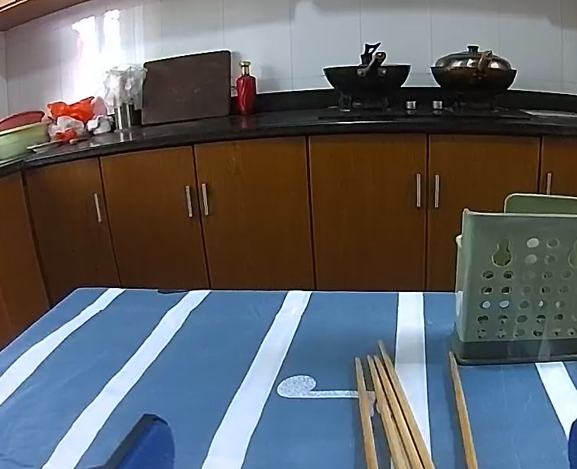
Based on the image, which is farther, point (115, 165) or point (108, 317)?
point (115, 165)

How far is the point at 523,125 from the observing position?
1376 millimetres

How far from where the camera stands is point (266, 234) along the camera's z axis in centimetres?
162.6

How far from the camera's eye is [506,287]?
1.234 feet

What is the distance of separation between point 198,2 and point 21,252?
1.30 metres

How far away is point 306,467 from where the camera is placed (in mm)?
301

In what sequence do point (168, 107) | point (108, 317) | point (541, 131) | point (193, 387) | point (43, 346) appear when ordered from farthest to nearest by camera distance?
point (168, 107) > point (541, 131) > point (108, 317) > point (43, 346) > point (193, 387)

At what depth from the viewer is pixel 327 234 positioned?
1595mm

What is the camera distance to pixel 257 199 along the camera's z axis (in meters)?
1.59

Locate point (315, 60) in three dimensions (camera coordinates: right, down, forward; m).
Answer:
(0.094, -0.753, 1.978)

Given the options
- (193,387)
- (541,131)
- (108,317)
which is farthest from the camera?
(541,131)

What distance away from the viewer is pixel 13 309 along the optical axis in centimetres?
162.2

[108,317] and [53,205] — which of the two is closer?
[108,317]

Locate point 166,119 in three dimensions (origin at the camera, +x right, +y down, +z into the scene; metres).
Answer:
(-0.561, -0.521, 2.071)

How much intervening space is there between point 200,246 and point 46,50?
59.39 inches

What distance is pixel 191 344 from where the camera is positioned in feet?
1.59

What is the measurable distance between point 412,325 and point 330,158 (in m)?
1.09

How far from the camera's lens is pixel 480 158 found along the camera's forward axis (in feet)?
4.72

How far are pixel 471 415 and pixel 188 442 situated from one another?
223mm

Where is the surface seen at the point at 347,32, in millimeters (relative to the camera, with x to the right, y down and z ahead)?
(225, -876, 1921)

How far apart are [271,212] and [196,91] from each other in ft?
2.60

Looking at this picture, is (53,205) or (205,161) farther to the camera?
(53,205)

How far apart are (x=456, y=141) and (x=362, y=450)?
1.30 m
